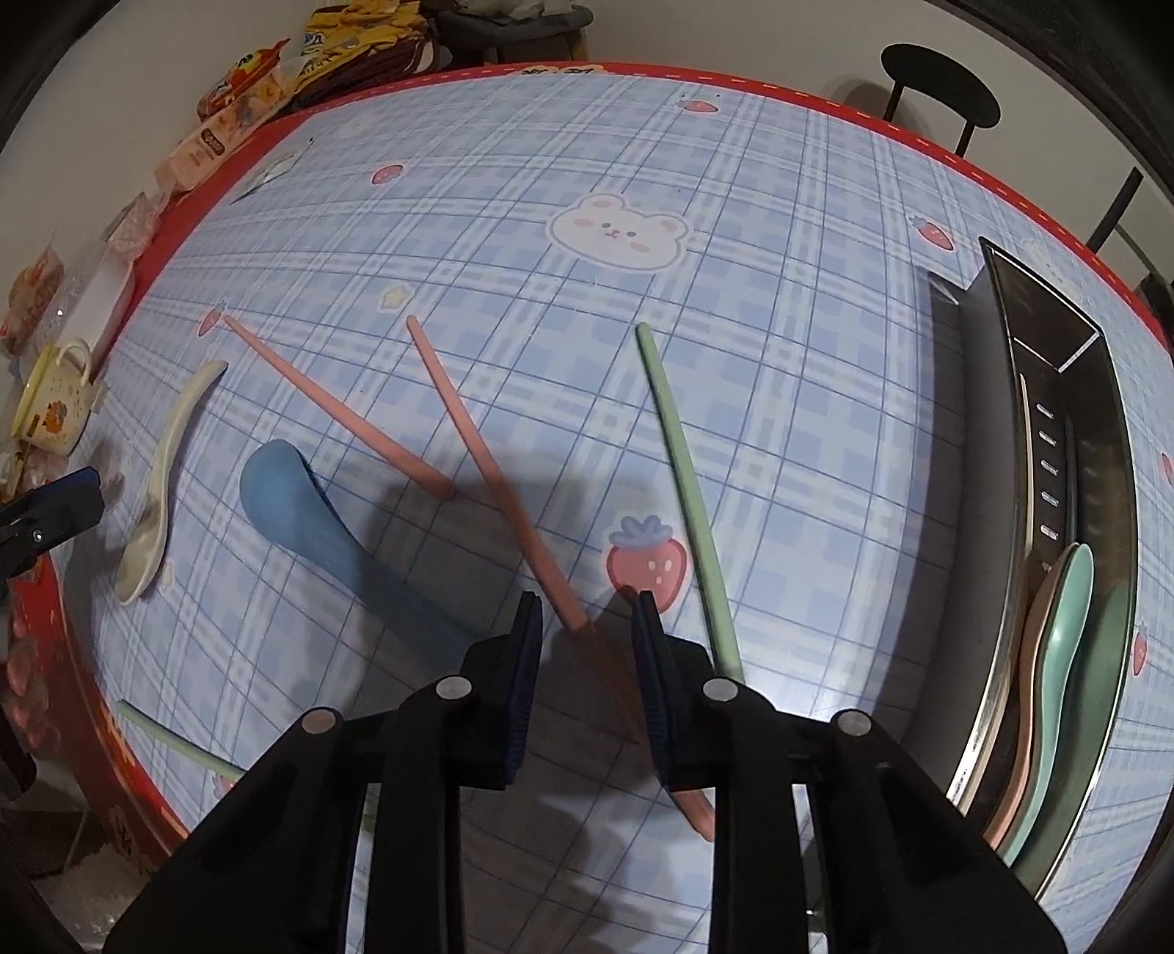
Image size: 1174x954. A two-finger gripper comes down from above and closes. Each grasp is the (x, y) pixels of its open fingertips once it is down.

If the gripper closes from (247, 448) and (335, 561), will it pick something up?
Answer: No

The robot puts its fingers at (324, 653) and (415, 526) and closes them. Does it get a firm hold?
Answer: No

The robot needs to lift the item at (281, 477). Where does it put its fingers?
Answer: [[257, 583], [350, 443]]

